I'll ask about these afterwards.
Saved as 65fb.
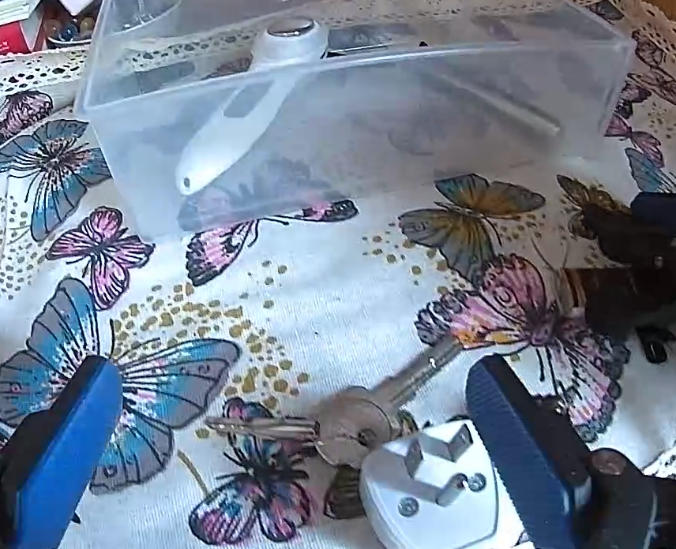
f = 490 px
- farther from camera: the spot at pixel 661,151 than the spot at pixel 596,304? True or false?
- true
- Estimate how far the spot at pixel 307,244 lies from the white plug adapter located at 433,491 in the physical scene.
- around 120 mm
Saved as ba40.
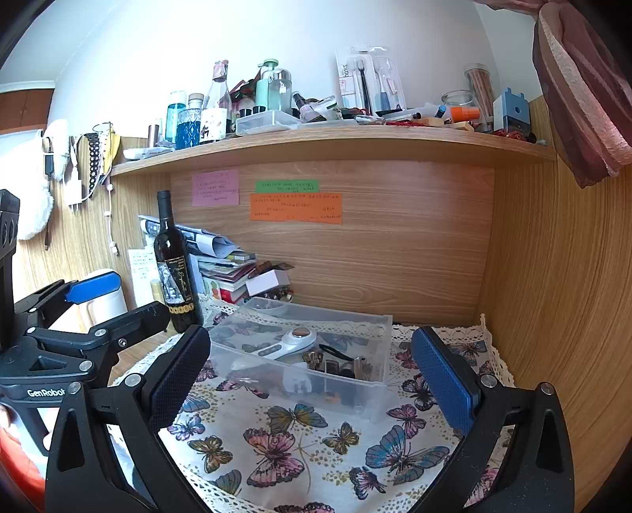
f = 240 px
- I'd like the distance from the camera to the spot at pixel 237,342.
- around 426 mm
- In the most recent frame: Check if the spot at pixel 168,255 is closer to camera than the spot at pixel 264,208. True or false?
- true
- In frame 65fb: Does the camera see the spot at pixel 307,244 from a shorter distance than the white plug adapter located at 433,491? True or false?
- false
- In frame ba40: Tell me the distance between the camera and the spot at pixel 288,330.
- around 472 mm
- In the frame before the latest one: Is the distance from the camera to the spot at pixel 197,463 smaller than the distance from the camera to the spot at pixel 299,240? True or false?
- true
